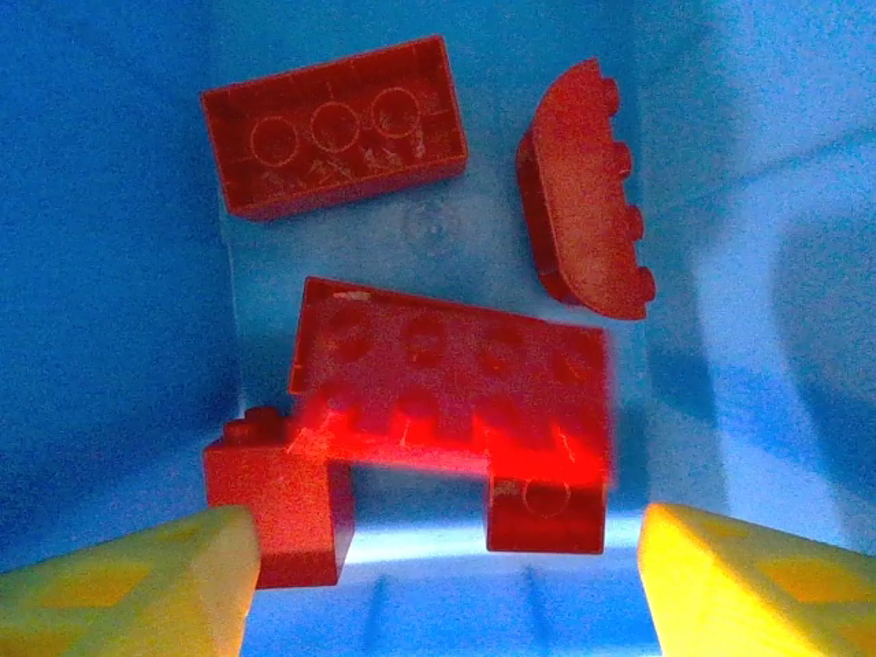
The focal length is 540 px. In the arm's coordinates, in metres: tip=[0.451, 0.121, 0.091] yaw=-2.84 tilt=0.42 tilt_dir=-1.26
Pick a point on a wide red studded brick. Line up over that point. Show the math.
Wide red studded brick: pixel (453, 389)
Spot straight below the gripper: (448, 438)
Offset right in the image ≈ 0.001 m
Offset up in the image ≈ 0.022 m
Image right, in the arm's axes = (cos(yaw), sin(yaw)) = (cos(-2.84), sin(-2.84)) = (-0.955, -0.297)
Image up, in the arm's axes = (-sin(yaw), cos(yaw)) = (0.297, -0.955)
Move = offset right * image right + offset up * image up = 0.001 * (-0.955, -0.297) + 0.022 * (0.297, -0.955) = (0.006, -0.021) m
Target = tip + move = (0.451, 0.121) + (0.006, -0.021) = (0.457, 0.100) m
Length of the move = sqrt(0.006^2 + (-0.021)^2) = 0.022 m
Lined up before the move (within 0.02 m)? 0.022 >= 0.02, so no
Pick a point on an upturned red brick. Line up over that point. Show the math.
Upturned red brick: pixel (333, 126)
Spot straight below the gripper: (448, 438)
Offset right in the image ≈ -0.028 m
Offset up in the image ≈ 0.087 m
Image right, in the arm's axes = (cos(yaw), sin(yaw)) = (cos(-2.84), sin(-2.84)) = (-0.955, -0.297)
Image up, in the arm's axes = (-sin(yaw), cos(yaw)) = (0.297, -0.955)
Move = offset right * image right + offset up * image up = -0.028 * (-0.955, -0.297) + 0.087 * (0.297, -0.955) = (0.053, -0.075) m
Target = tip + move = (0.451, 0.121) + (0.053, -0.075) = (0.504, 0.046) m
Length of the move = sqrt(0.053^2 + (-0.075)^2) = 0.092 m
Lined up before the move (within 0.02 m)? 0.092 >= 0.02, so no
